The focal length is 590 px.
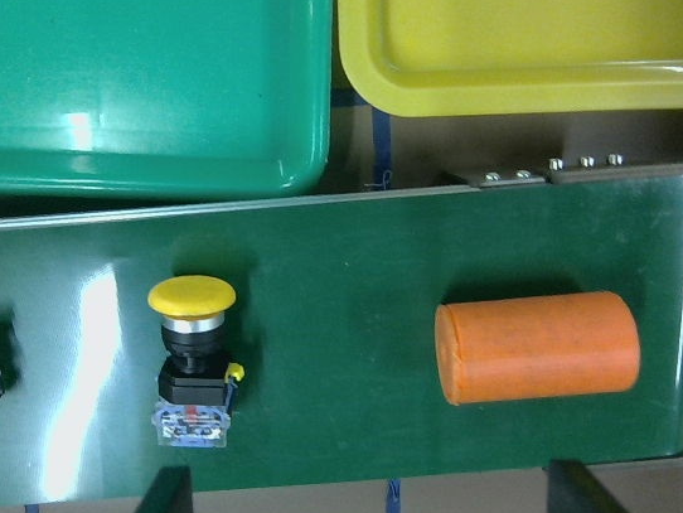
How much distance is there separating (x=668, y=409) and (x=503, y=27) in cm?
21.9

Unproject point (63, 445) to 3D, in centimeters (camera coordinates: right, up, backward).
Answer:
(-14.3, -9.7, -29.5)

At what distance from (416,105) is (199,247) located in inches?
5.15

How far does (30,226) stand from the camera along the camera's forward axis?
10.61 inches

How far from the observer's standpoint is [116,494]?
303 mm

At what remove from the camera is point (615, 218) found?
28.1cm

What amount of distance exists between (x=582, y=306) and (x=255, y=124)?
19.3 cm

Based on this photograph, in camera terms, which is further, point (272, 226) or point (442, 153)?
point (442, 153)

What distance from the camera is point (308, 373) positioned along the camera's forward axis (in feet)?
0.956

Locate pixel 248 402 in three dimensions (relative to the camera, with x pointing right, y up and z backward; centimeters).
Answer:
(-4.7, -7.4, -29.4)

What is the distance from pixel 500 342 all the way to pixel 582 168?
92 millimetres

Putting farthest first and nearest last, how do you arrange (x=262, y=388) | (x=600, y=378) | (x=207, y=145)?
(x=207, y=145) > (x=262, y=388) > (x=600, y=378)

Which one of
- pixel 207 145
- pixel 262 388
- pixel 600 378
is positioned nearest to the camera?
pixel 600 378

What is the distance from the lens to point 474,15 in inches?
12.55

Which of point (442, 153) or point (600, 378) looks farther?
point (442, 153)

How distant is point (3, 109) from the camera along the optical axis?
316mm

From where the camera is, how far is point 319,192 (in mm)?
341

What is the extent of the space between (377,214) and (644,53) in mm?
184

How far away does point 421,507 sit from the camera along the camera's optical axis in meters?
0.398

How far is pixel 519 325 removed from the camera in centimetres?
26.6

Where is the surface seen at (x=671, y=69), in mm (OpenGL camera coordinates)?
(178, 101, -323)

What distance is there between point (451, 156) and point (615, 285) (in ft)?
0.367

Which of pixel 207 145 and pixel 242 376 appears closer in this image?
pixel 242 376
